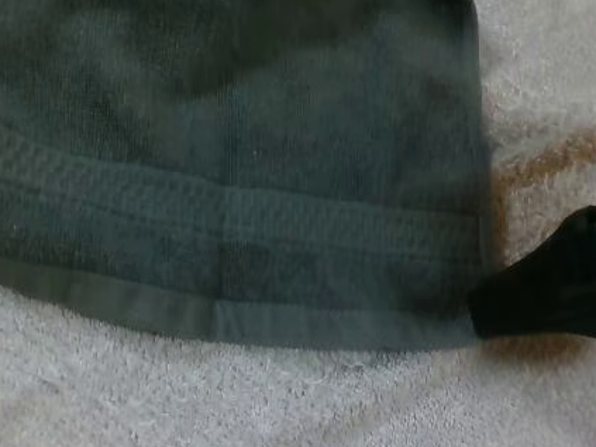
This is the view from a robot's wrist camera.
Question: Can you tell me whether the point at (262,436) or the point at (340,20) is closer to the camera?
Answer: point at (262,436)

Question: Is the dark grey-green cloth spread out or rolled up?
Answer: The dark cloth is spread out.

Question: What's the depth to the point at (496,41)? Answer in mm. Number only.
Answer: 450

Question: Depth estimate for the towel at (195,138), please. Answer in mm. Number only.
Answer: 370

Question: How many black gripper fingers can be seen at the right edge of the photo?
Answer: There is one black gripper finger in view.

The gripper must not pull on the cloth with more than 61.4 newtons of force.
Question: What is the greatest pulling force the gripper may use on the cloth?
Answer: The greatest pulling force allowed is 61.4 newtons.

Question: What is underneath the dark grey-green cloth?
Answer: A pale, fluffy surface

